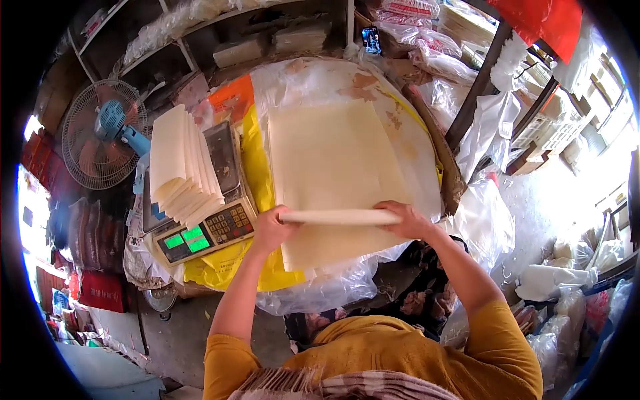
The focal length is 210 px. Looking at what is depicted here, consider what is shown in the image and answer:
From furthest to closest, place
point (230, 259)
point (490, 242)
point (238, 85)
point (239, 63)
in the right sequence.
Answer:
point (239, 63) > point (238, 85) > point (490, 242) > point (230, 259)

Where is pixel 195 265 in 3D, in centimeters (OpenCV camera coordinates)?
(-38.4, 19.4, 45.7)

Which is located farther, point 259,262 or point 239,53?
point 239,53

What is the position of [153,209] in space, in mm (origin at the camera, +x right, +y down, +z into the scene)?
(-488, 36, 397)

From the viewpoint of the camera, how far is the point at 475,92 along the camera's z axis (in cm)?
34.9

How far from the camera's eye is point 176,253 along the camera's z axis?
1.370ft

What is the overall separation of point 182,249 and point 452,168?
73.2cm

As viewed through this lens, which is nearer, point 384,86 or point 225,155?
point 225,155

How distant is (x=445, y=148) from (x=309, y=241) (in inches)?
16.70

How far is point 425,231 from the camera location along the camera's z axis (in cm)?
37.2

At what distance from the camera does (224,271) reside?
426 millimetres

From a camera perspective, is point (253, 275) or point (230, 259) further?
point (230, 259)

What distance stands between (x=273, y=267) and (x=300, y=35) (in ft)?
3.443

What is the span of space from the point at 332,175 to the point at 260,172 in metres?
0.192

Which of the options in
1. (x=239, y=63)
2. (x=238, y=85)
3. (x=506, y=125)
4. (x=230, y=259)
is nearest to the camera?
(x=506, y=125)

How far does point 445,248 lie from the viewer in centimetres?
34.7

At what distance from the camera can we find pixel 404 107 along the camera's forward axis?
63.5 centimetres

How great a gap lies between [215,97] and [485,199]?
4.052 feet

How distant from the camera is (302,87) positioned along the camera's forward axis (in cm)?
65.2

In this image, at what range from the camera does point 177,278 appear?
0.445 metres

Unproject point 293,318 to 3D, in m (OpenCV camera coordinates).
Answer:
(-0.104, 0.326, 0.470)

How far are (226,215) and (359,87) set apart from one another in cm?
61.6

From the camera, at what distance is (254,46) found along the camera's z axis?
76.3 centimetres
